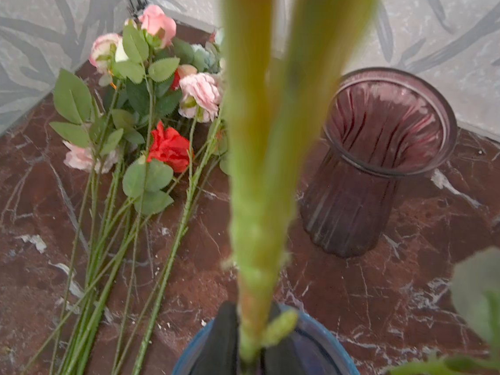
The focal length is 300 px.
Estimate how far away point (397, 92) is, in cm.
24.8
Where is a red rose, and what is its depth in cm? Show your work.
Pixel: (169, 150)
Opposite edges: (153, 140), (188, 154)
Size in pixels = sqrt((188 - 153)^2 + (154 - 140)^2) = 38 px
Real size ≈ 5.2 cm
Depth = focal length * real size / size in pixels = 300 * 5.2 / 38 = 41.1 cm
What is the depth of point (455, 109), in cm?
48.1
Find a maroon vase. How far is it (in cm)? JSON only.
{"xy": [388, 132], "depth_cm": 26.4}
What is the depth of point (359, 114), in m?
0.265
